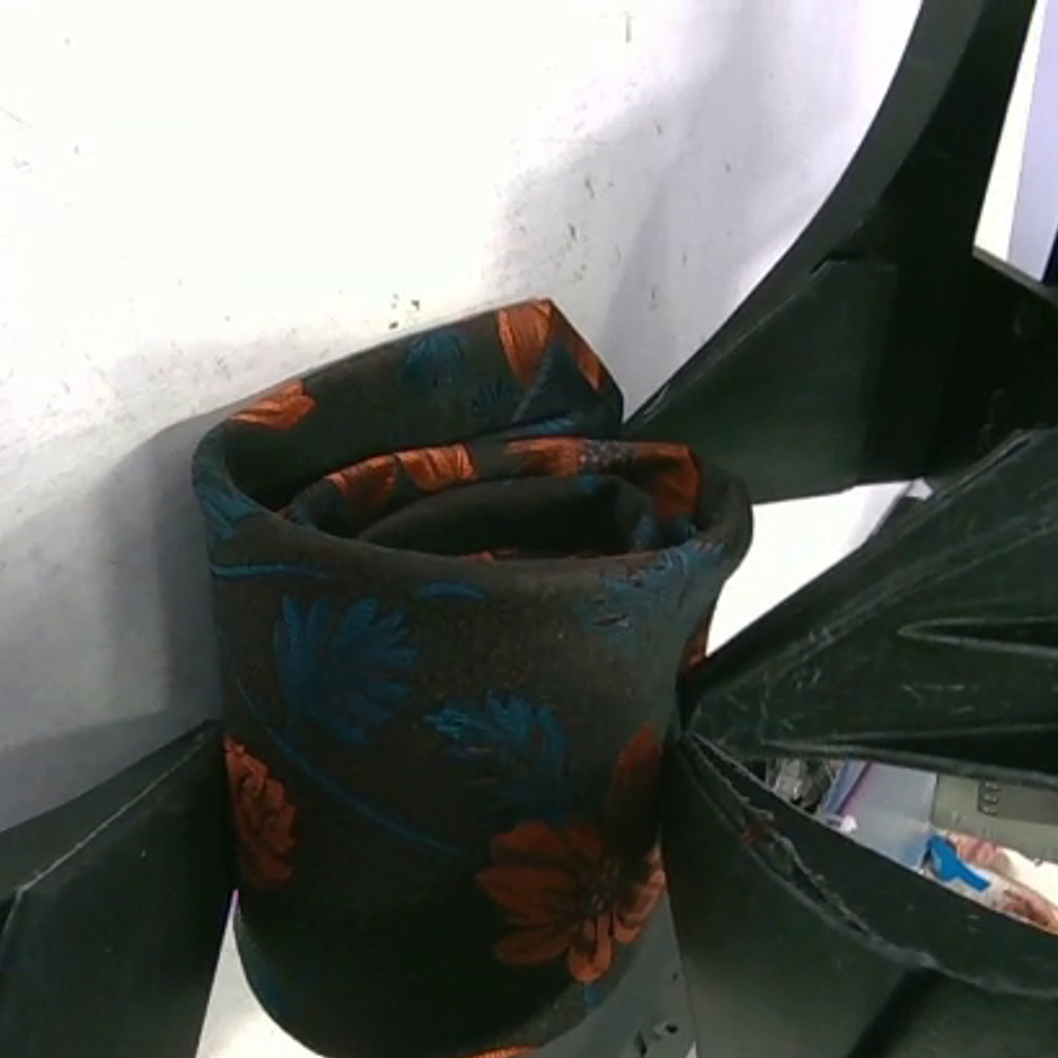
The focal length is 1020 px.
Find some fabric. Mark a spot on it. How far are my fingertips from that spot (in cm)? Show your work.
Where the fingertips would meet: pixel (449, 749), depth ≈ 14.9 cm
Fabric: pixel (469, 580), depth ≈ 10.9 cm
Ahead = object depth − fingertip depth = 10.9 − 14.9 = -4.0 cm
Right of the fingertips ≈ 0.3 cm
Down from the fingertips ≈ -2.3 cm
Distance = √(ahead² + right² + down²) = √((-4.0)² + 0.3² + (-2.3)²) = 4.6 cm
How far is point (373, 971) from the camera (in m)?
0.129
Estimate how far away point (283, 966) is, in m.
0.136
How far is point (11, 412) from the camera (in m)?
0.113
